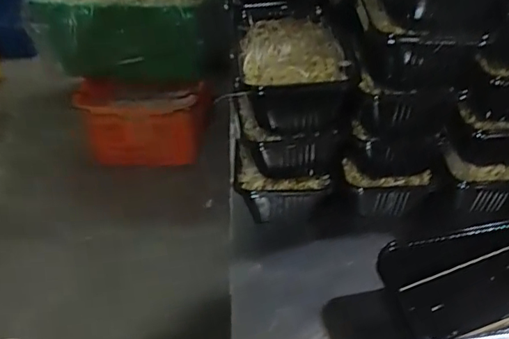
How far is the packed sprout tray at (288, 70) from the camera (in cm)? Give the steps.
Opposite edges: (295, 3), (295, 136)
True span ≈ 14.5 cm
Span in pixels = 136 - 3 = 133 px
Focal length ≈ 510 px
Distance from the camera = focal length · true span / span in pixels = 510 · 14.5 / 133 = 55.6 cm
